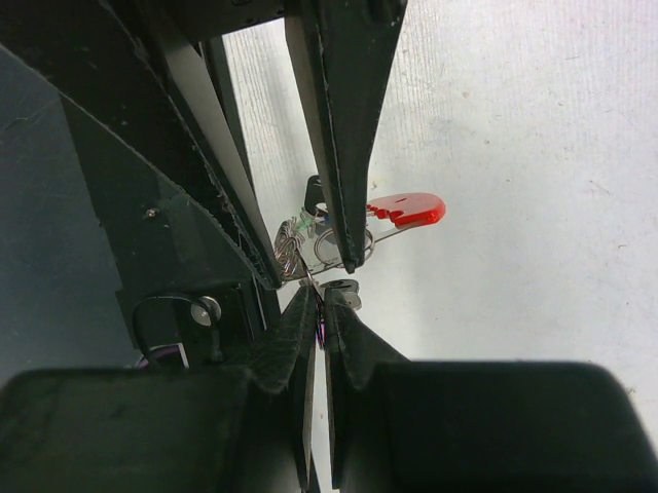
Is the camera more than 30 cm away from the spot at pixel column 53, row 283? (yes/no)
yes

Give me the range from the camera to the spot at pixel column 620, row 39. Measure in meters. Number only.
0.31

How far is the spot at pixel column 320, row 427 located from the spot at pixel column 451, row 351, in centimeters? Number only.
16

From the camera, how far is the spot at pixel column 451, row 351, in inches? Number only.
15

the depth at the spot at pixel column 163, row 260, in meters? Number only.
0.39

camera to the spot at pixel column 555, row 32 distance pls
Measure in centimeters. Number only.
32

